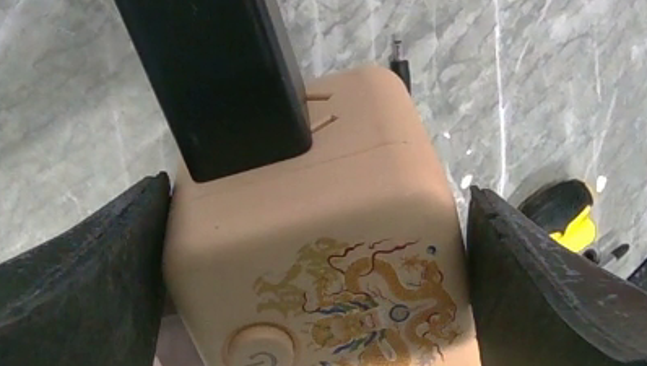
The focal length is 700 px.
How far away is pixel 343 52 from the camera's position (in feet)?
1.008

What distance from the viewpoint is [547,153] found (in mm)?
385

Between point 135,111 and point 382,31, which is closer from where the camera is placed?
point 135,111

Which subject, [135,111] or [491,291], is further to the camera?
[135,111]

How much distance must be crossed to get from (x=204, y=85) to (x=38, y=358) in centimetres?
5.9

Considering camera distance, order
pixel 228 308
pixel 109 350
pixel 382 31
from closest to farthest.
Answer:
pixel 109 350 → pixel 228 308 → pixel 382 31

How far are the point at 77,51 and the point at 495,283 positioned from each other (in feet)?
0.620

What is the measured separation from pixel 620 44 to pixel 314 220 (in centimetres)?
33.4

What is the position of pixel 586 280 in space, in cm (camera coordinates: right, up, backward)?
(3.5, -1.3, -9.4)

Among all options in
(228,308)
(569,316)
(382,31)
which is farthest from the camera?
(382,31)

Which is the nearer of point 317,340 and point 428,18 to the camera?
point 317,340

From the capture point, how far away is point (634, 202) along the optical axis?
0.432 m

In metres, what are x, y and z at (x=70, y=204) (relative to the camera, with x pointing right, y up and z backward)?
(-0.093, -0.007, -0.265)

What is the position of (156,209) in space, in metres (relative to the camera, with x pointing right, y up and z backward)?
(-0.031, -0.005, -0.134)

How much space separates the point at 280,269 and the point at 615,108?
1.100 feet

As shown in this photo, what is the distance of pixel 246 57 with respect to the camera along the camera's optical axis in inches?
5.03

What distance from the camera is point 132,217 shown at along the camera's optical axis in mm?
123

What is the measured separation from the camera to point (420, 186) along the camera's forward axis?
0.126 metres

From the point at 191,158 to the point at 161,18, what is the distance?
0.029 m

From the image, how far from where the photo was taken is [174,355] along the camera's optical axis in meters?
0.143

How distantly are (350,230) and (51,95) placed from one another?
0.547 ft

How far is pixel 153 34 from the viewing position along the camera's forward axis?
0.407 ft

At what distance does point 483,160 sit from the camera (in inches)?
14.24
